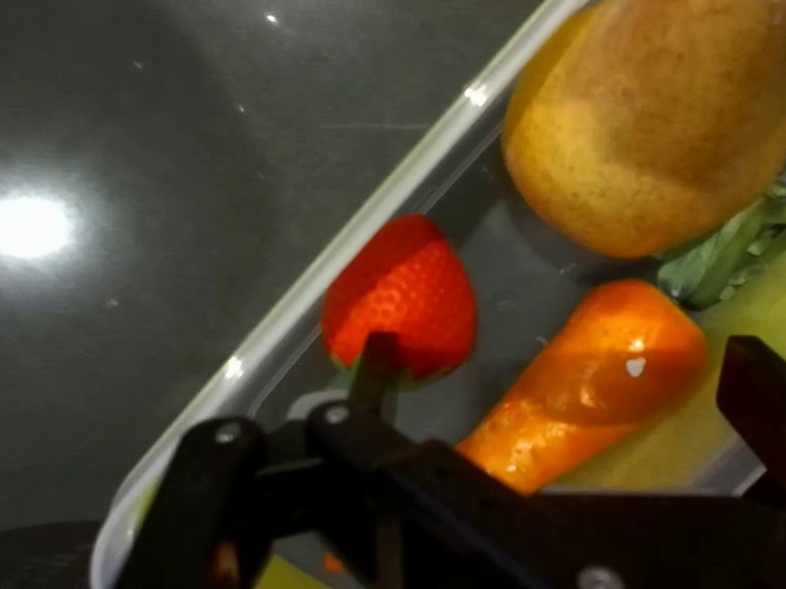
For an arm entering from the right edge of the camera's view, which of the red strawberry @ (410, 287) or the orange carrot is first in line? The orange carrot
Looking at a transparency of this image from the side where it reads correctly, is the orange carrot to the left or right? Right
